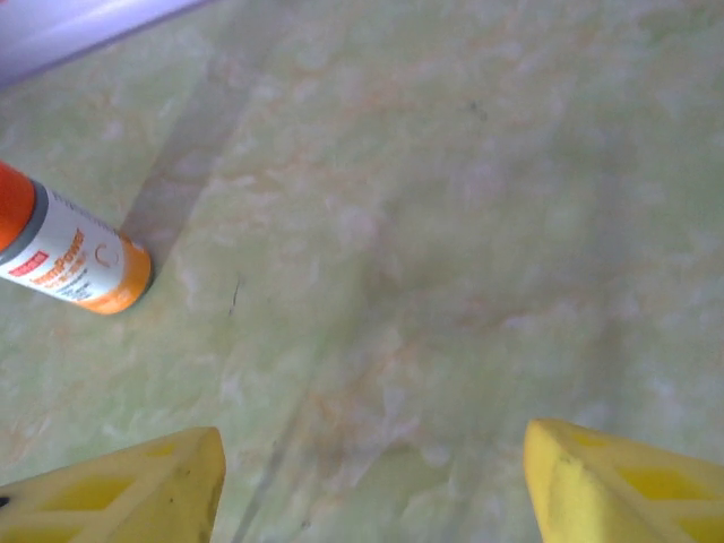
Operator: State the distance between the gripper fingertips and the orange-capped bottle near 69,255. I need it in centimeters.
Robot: ~22.0 cm
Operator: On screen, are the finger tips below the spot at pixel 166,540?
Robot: no
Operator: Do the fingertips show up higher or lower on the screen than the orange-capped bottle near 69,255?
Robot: lower
